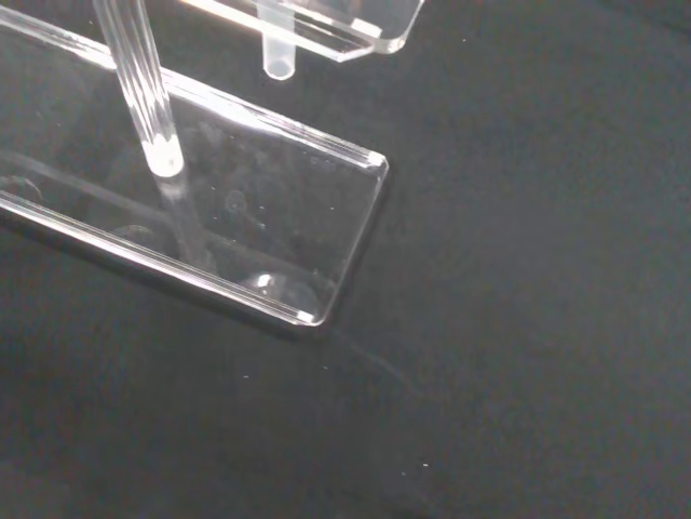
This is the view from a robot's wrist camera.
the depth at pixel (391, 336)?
30.7 cm
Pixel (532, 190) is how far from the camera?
34.4 cm
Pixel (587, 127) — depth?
36.3 cm
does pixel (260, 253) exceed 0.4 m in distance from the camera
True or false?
False
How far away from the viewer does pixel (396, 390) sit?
29.8 cm
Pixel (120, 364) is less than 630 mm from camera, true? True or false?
True
